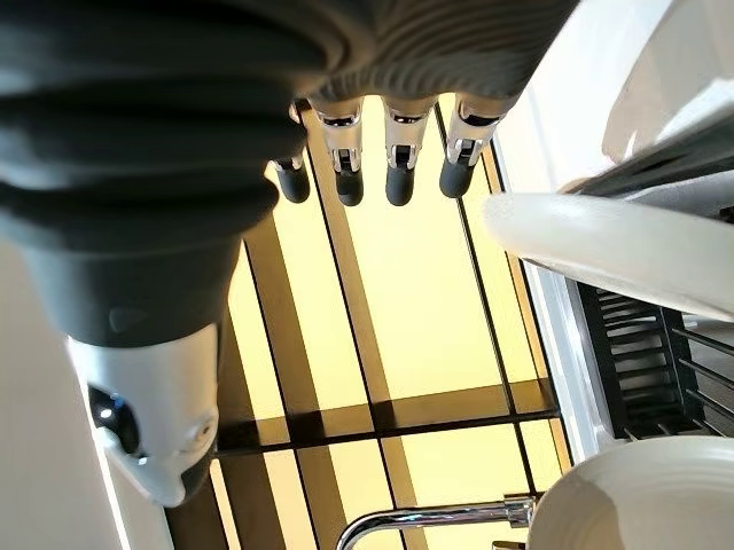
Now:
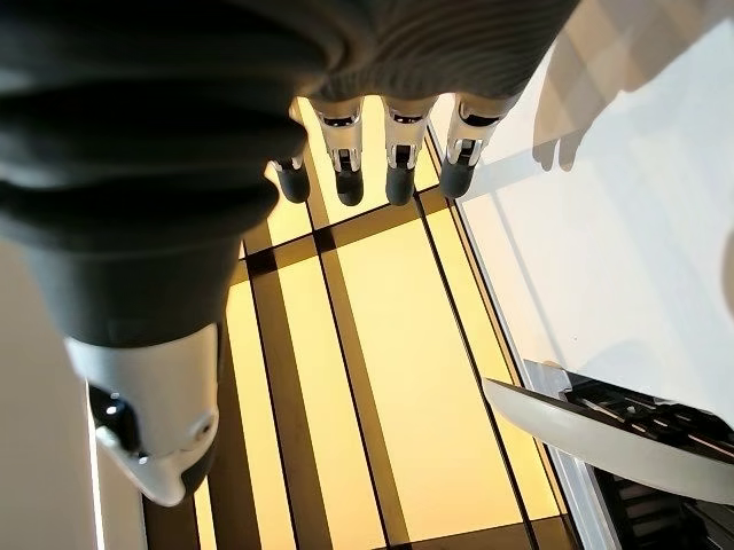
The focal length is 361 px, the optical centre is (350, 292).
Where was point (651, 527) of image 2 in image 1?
[641, 387]
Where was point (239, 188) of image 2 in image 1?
on the gripper
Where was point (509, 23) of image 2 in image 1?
on the gripper
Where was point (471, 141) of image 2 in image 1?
on the gripper
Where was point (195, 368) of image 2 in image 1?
on the gripper
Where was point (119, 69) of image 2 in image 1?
on the gripper
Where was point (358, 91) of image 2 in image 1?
on the gripper
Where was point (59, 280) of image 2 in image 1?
on the gripper
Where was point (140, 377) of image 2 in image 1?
on the gripper
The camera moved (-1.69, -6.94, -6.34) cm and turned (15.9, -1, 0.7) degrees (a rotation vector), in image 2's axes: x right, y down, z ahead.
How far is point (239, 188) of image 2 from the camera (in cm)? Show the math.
Same point in image 1: it moves with the camera, so can't triangulate
Depth ≈ 5.9 cm
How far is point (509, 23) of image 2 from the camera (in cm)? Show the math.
Same point in image 1: it moves with the camera, so can't triangulate
Depth ≈ 6.8 cm
